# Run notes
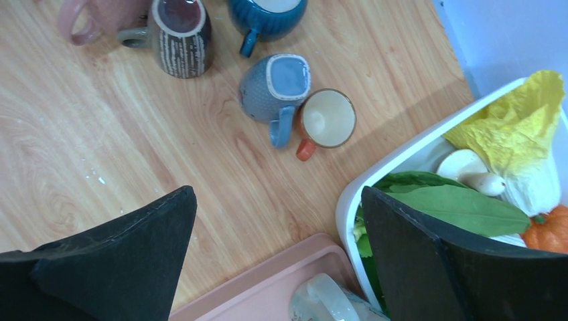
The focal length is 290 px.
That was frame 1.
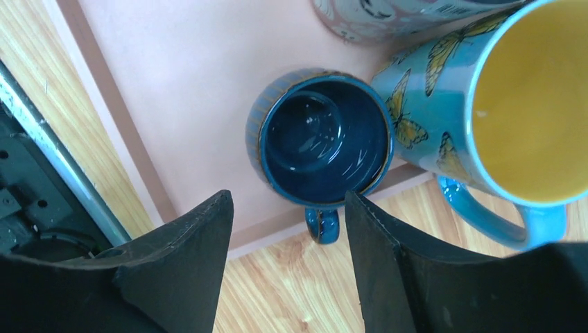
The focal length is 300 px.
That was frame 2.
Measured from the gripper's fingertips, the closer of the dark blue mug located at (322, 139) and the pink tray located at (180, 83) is the dark blue mug.
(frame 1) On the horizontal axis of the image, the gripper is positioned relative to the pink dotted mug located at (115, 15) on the right.
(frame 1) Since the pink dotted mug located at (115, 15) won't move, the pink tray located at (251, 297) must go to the left in the image to meet it.
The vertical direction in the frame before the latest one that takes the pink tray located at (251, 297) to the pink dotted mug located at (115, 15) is up.
